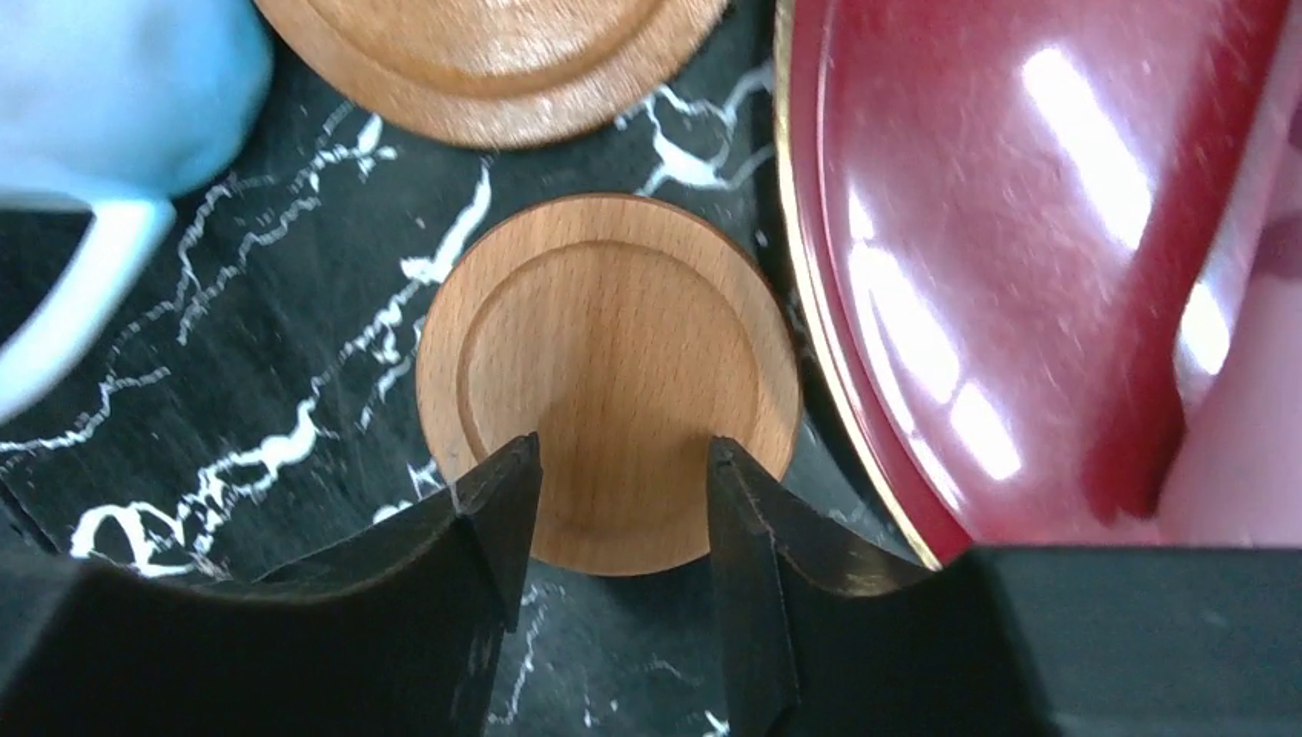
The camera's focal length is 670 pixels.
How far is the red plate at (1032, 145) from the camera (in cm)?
14.1
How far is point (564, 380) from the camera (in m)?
0.15
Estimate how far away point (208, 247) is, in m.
0.17
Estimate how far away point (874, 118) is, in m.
0.14
